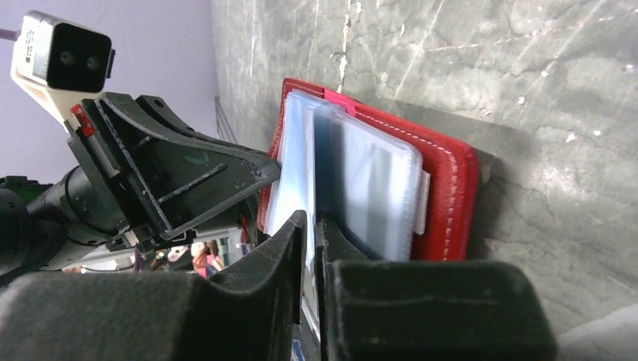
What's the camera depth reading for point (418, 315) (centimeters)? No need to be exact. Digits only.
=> 3
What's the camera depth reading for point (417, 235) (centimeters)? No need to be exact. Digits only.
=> 9
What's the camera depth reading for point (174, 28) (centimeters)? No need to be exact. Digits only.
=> 55
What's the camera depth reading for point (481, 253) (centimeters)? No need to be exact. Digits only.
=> 8
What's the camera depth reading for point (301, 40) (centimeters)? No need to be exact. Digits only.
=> 18
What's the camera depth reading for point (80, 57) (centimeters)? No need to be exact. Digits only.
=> 21
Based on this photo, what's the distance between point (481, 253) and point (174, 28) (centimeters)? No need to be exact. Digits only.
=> 61
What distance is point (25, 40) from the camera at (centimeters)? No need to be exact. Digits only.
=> 20
